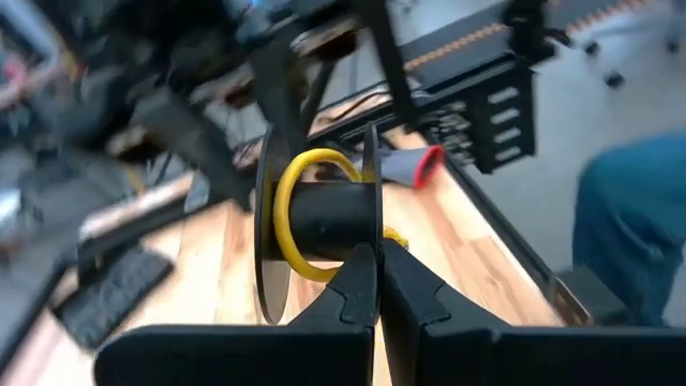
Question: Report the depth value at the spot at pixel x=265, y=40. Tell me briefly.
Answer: Seen from the camera, the spot at pixel x=265, y=40 lies at a depth of 19.2 centimeters.

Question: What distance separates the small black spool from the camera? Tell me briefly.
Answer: The distance from the camera to the small black spool is 11.7 centimeters.

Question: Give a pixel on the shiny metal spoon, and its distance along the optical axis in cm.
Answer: I can't spot any shiny metal spoon.

